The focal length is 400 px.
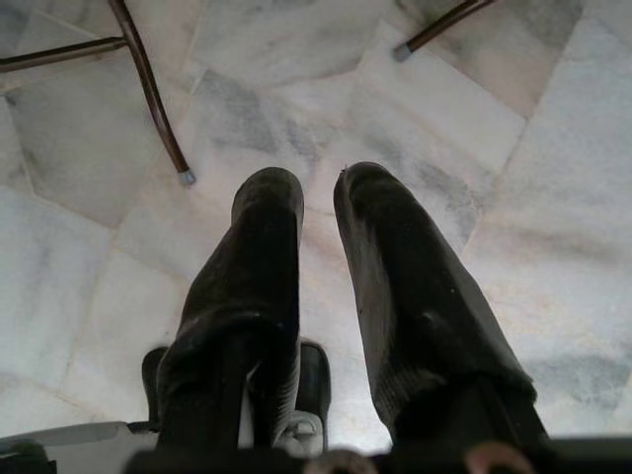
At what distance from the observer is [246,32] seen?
737 millimetres

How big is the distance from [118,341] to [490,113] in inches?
30.00

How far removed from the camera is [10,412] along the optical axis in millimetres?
672

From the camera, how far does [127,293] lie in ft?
2.243

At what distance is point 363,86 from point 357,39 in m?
0.091

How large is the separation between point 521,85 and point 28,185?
2.987ft

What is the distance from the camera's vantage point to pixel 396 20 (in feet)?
2.403

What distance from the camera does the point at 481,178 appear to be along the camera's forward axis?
70.1 centimetres

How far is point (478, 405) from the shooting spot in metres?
0.072

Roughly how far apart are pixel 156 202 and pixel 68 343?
28.1 cm

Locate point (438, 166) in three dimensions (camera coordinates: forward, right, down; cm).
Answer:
(70.4, 21.6, -12.0)

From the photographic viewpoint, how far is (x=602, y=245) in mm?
685

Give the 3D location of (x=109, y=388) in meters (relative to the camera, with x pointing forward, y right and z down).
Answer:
(0.667, -0.350, 0.259)

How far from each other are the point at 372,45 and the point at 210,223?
43.7cm

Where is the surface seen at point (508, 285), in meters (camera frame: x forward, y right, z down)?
(0.682, 0.328, 0.088)

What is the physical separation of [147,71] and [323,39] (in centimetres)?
31.8

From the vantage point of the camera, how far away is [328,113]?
716 mm

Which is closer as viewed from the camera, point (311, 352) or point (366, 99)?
point (311, 352)

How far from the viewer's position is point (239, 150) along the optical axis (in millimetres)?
710
